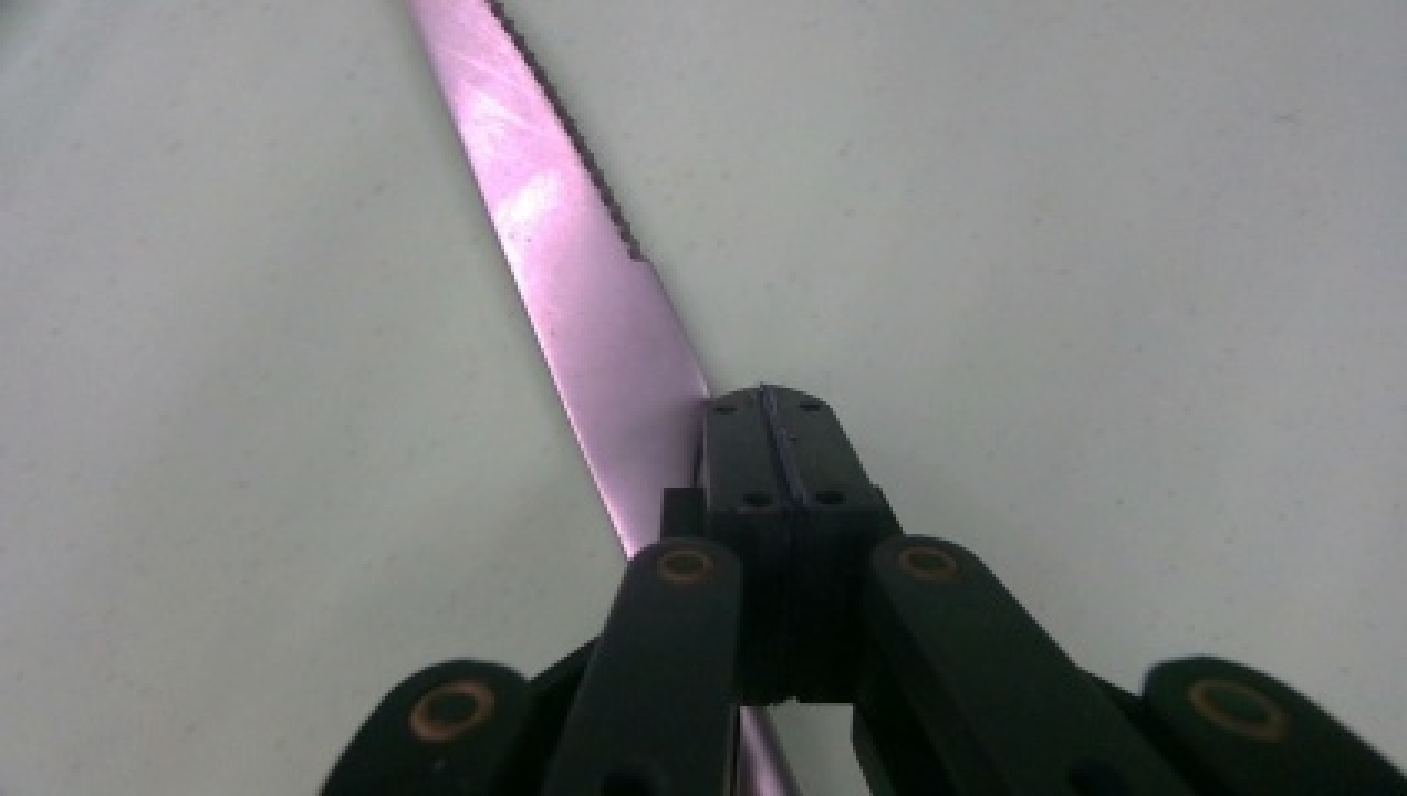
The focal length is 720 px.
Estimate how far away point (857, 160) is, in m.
0.12
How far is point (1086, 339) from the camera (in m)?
0.12
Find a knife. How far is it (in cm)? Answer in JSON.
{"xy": [565, 250], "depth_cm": 11.6}
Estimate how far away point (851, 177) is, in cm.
12.1
